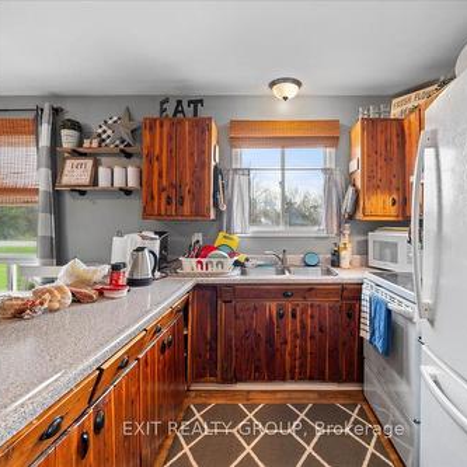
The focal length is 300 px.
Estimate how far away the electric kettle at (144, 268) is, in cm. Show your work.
Edges: (145, 246), (139, 286)
Real size ≈ 24.1 cm
Size in the image = √((145 - 139)² + (286 - 246)²) = 40 px
Depth = focal length · real size / size in the image = 300 · 24.1 / 40 = 180.8 cm
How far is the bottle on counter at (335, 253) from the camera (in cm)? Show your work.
Edges: (335, 242), (335, 267)
Real size ≈ 23.2 cm
Size in the image = 267 - 242 = 25 px
Depth = focal length · real size / size in the image = 300 · 23.2 / 25 = 278.4 cm
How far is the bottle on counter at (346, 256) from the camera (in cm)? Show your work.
Edges: (345, 241), (345, 268)
Real size ≈ 25.1 cm
Size in the image = 268 - 241 = 27 px
Depth = focal length · real size / size in the image = 300 · 25.1 / 27 = 278.9 cm
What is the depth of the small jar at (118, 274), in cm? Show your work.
Edges: (117, 262), (117, 287)
Real size ≈ 13.2 cm
Size in the image = 287 - 262 = 25 px
Depth = focal length · real size / size in the image = 300 · 13.2 / 25 = 158.4 cm
